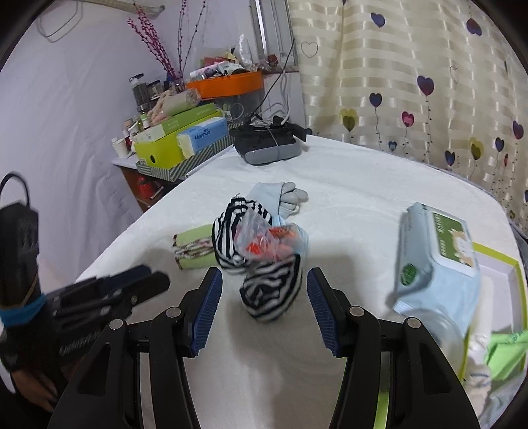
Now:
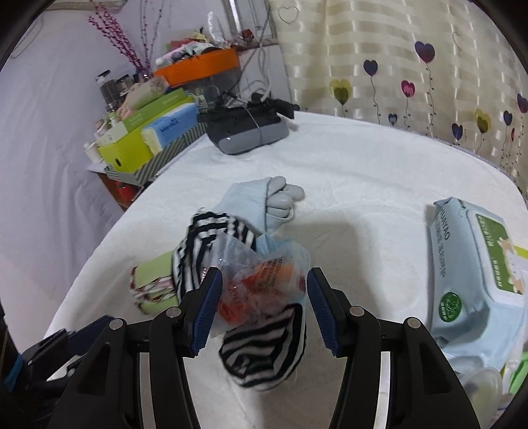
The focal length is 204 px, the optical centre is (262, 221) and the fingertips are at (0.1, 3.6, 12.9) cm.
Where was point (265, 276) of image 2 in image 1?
[278, 231]
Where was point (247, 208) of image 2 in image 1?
[266, 199]
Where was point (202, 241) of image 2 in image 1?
[236, 214]
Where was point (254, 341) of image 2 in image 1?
[267, 277]
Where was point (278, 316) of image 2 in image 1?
[285, 260]
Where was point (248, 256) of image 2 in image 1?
[267, 225]
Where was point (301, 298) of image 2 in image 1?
[300, 252]
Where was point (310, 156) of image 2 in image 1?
[315, 171]
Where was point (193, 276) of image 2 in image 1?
[231, 232]
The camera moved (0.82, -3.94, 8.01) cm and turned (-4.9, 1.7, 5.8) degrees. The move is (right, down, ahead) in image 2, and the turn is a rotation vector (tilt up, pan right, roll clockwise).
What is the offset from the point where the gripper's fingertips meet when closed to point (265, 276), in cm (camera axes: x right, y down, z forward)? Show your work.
Same point in image 1: (278, 231)
Lens distortion: small
Without the rotation = (278, 231) rotated by (4.9, -1.7, -5.8) degrees = (272, 212)
Parallax in y = 212 - 276 = -64 px
Pixels from centre = 212 - 221 = -9 px
Depth = (focal length * move down - pixels from centre * move ahead) / parallax = (204 * (-3.94) - (-9) * 8.01) / (-64) = (-803.76 - (-72.09)) / (-64) = -731.67 / (-64) = 11.4 cm
Right of the camera = (x - centre x) * depth / focal length = (265 - 262) * 11.4 / 204 = 0.2 cm
Down from the camera = (y - centre y) * depth / focal length = (276 - 221) * 11.4 / 204 = 3.1 cm
Offset = (right, down, depth) - fingertips = (0.2, 3.1, 11.4) - (0.1, 3.6, 12.9) = (0.1, -0.5, -1.5) cm
Between the fingers? yes
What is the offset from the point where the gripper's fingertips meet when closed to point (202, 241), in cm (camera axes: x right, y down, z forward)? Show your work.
Same point in image 1: (236, 214)
Lens distortion: small
Without the rotation = (236, 214) rotated by (4.9, -1.7, -5.8) degrees = (228, 199)
Parallax in y = 199 - 241 = -42 px
Pixels from centre = 199 - 221 = -22 px
Depth = (focal length * move down - pixels from centre * move ahead) / parallax = (204 * (-3.94) - (-22) * 8.01) / (-42) = (-803.76 - (-176.22)) / (-42) = -627.54 / (-42) = 14.9 cm
Right of the camera ≈ -4.6 cm
Down from the camera ≈ 1.5 cm
Offset = (right, down, depth) - fingertips = (-4.6, 1.5, 14.9) - (0.1, 3.6, 12.9) = (-4.7, -2.1, 2.0) cm
Between the fingers? no
